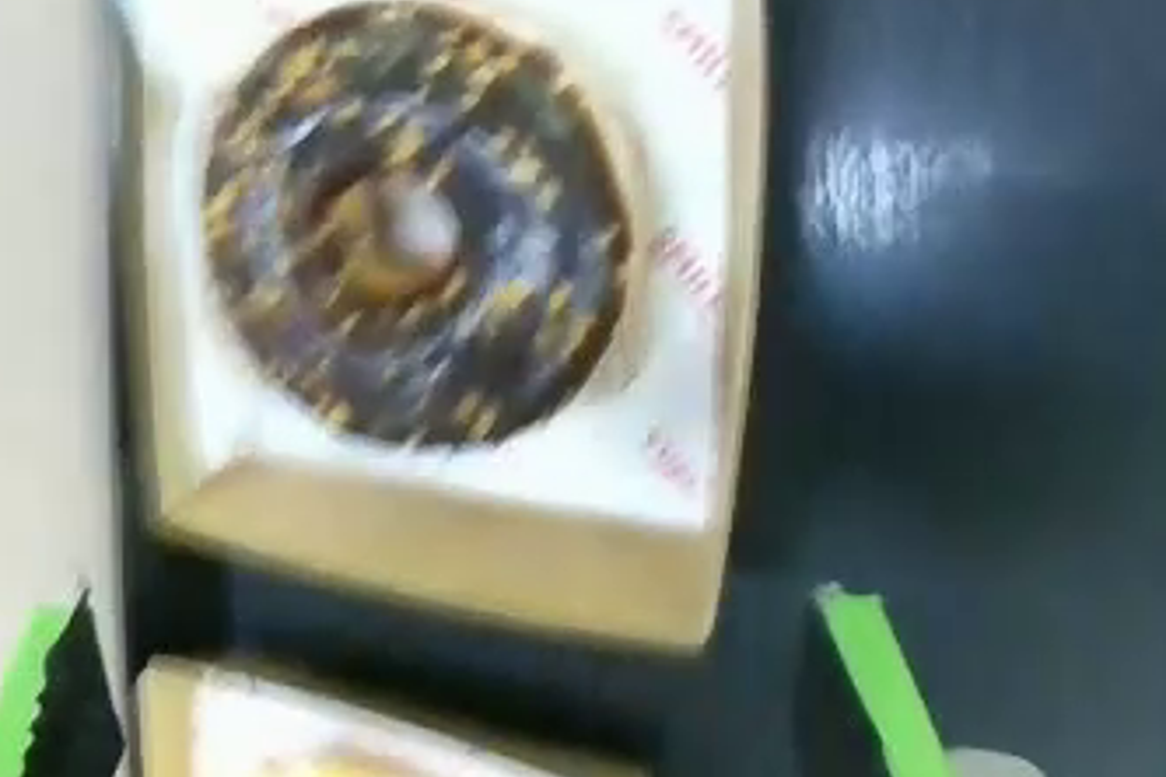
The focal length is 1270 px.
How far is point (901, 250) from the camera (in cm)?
23.3
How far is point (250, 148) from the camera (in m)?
0.249
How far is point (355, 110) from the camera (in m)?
0.240
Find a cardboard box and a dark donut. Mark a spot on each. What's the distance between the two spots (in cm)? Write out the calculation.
Cardboard box: pixel (583, 575), depth ≈ 24.7 cm
Dark donut: pixel (390, 96), depth ≈ 23.8 cm
Offset in the image plane ≈ 10.1 cm
Depth offset = 24.7 - 23.8 = 0.9 cm
Distance = √(offset in the image plane² + depth offset²) = √(10.1² + 0.9²) = 10.1 cm
